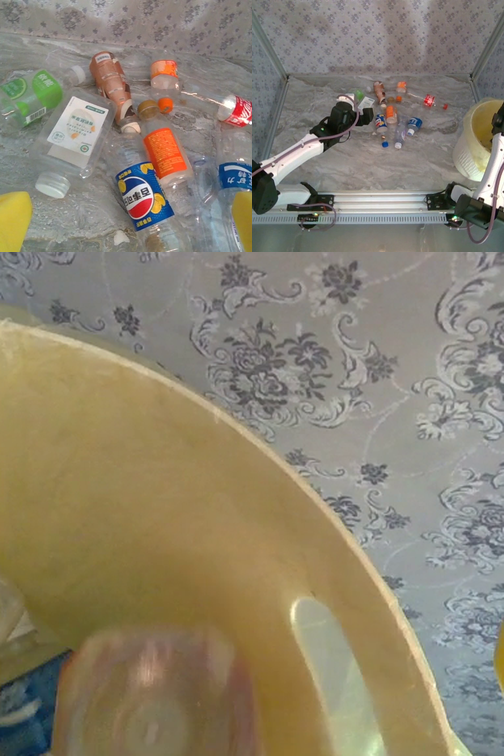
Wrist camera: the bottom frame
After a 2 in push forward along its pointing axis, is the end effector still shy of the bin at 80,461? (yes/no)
yes
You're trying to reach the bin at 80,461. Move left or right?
Left, judging by the image.
